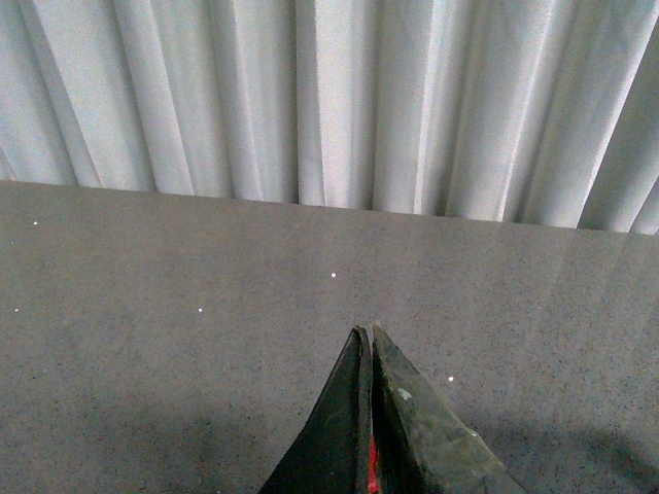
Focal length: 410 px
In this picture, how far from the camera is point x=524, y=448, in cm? The depth is 33.2 cm.
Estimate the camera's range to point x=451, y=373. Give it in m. 0.399 m or so.
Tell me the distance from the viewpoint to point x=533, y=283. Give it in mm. Roughly 528 mm.
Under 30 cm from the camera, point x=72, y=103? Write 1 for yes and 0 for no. 0
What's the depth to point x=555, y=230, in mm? 660 mm, roughly.
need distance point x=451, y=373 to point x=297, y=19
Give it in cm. Approximately 48.5 cm.
